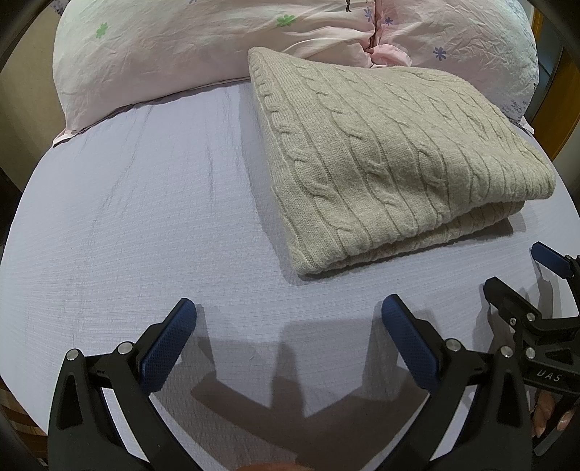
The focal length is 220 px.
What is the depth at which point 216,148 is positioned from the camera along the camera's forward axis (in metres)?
0.183

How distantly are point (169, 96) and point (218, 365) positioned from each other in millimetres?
332

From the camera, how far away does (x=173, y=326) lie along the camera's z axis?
0.087 m

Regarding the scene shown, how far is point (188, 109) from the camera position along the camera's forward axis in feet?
0.722

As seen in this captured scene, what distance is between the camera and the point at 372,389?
0.330 ft

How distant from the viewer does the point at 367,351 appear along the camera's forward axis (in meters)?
0.111

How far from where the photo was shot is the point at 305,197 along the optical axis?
112 mm

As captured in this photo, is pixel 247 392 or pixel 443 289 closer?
pixel 247 392

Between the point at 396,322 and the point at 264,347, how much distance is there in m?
0.070

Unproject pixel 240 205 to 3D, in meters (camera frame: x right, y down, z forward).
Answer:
(-0.032, -0.025, 0.154)

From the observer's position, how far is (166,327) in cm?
8.2

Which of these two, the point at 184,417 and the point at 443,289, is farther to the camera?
the point at 443,289

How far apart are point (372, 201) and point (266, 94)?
9.5 cm

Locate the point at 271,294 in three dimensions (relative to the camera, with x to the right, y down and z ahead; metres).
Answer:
(-0.009, 0.030, 0.127)

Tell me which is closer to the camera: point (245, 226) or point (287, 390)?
point (287, 390)

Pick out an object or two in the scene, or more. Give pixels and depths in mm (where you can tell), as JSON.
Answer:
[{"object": "pink floral pillows", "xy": [181, 47]}, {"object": "bed", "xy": [145, 217], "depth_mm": 151}, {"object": "folded beige cable-knit sweater", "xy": [399, 159]}]

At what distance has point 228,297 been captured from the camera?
12.6 centimetres

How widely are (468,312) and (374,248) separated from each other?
9.2 centimetres
